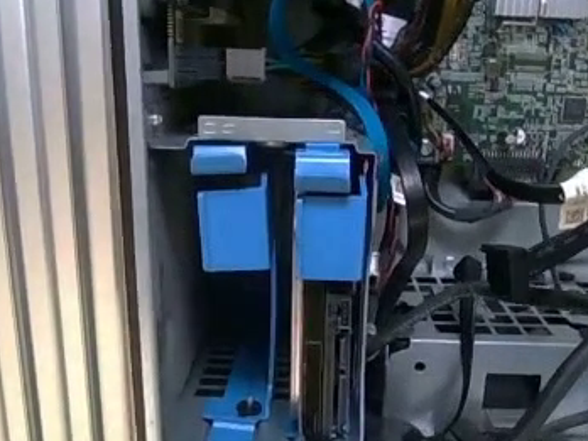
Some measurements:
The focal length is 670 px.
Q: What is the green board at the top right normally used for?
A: Connecting electronic components
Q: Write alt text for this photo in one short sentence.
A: The inside of a computer case with blue drive caddies, cables and a green circuit board.
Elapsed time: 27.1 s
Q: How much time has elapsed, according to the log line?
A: 27.1 seconds
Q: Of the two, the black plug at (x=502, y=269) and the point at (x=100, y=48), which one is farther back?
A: the point at (x=100, y=48)
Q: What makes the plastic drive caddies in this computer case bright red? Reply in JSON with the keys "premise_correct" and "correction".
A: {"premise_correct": false, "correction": "The plastic drive caddies are blue, not red."}
